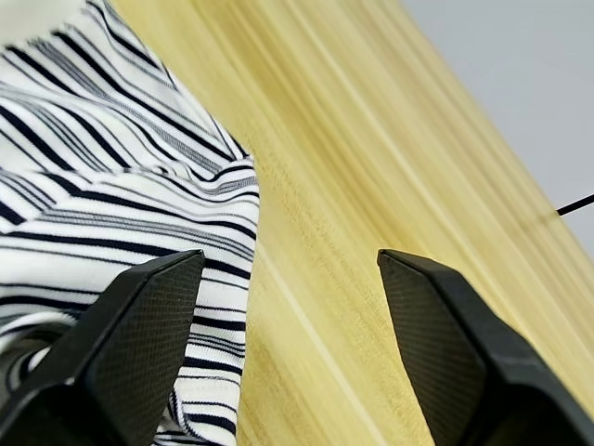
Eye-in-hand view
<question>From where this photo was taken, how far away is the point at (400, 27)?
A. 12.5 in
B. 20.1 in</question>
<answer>B. 20.1 in</answer>
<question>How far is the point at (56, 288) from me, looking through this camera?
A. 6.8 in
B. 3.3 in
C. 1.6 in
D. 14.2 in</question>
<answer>B. 3.3 in</answer>
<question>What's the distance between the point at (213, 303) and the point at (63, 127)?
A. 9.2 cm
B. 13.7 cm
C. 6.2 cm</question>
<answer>A. 9.2 cm</answer>
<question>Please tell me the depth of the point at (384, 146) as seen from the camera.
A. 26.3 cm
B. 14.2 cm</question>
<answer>A. 26.3 cm</answer>
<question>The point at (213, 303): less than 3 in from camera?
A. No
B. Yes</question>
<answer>A. No</answer>
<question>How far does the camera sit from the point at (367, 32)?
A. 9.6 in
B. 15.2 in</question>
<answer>B. 15.2 in</answer>
